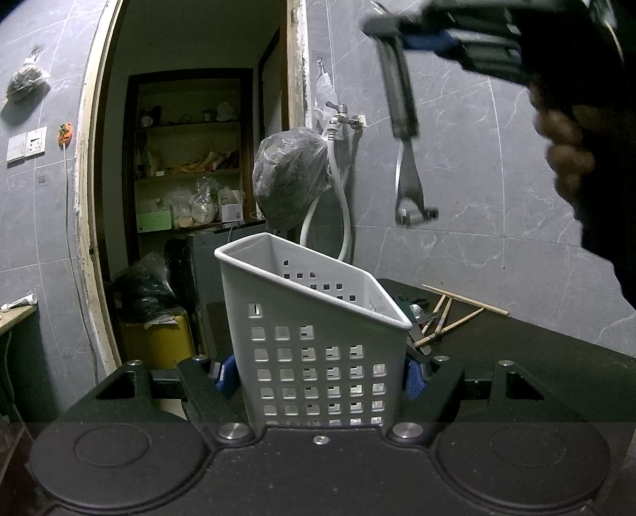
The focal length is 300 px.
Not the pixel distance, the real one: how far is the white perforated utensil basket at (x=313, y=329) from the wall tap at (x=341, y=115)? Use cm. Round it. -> Straight line: 82 centimeters.
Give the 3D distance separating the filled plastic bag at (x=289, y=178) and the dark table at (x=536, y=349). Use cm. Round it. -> I'd say 67 centimeters.
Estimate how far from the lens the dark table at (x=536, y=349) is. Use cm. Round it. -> Depth: 33 centimeters.
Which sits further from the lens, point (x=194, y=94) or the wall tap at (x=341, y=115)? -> Point (x=194, y=94), it's more distant.
